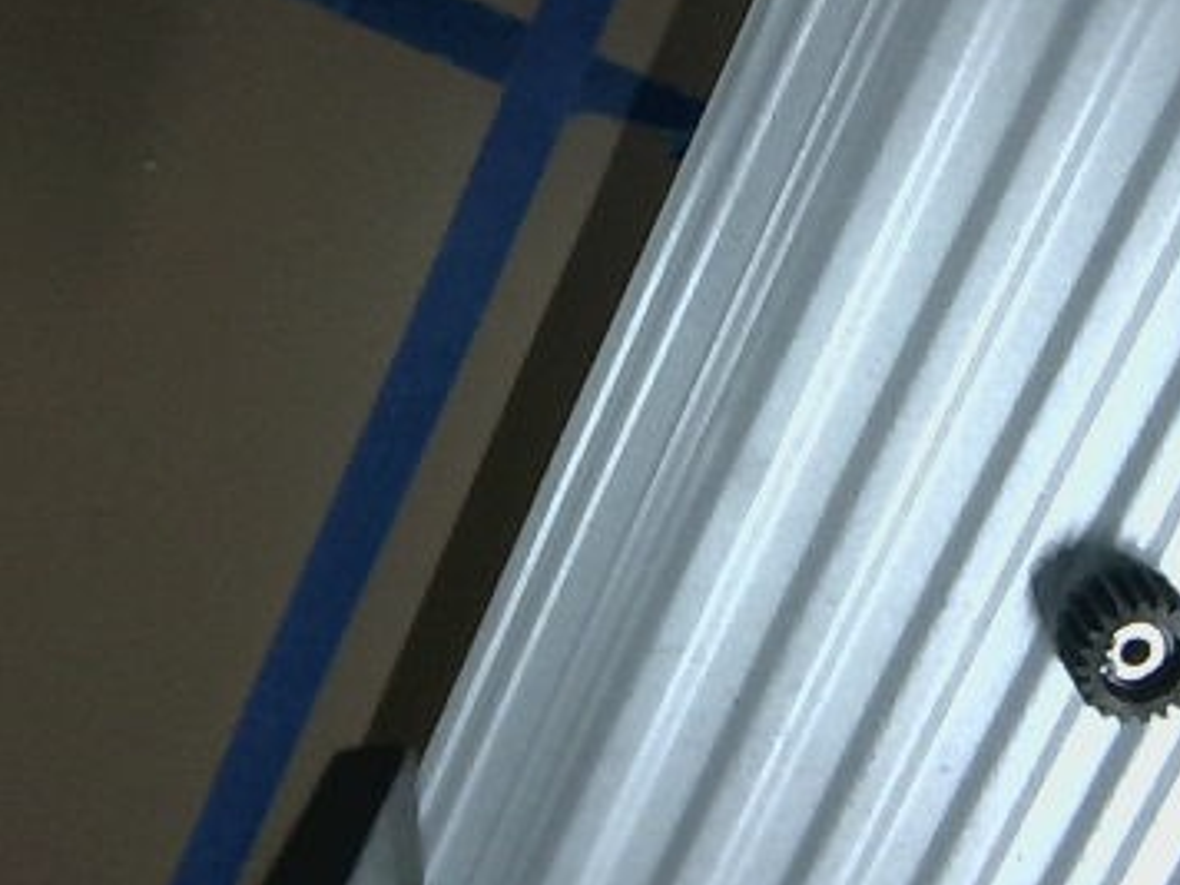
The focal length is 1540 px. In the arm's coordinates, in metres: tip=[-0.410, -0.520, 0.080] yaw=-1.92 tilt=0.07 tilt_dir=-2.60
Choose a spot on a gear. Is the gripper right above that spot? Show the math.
Gear: at (1131, 641)
Spot straight below the gripper: (796, 520)
Gap right in the picture ≈ 0.051 m
Gap up in the picture ≈ -0.020 m
Picture right, in the arm's axes = (cos(yaw), sin(yaw)) = (cos(-1.92), sin(-1.92)) = (-0.342, -0.940)
Picture up, in the arm's axes = (-sin(yaw), cos(yaw)) = (0.940, -0.342)
Move = gap right · picture right + gap up · picture up = 0.051 · (-0.342, -0.940) + (-0.020) · (0.940, -0.342) = (-0.036, -0.041) m
Goal = tip + move = (-0.410, -0.520) + (-0.036, -0.041) = (-0.446, -0.561) m
Length of the move = √((-0.036)² + (-0.041)²) = 0.055 m
Lined up (within 0.02 m)? 0.055 ≥ 0.02, so no
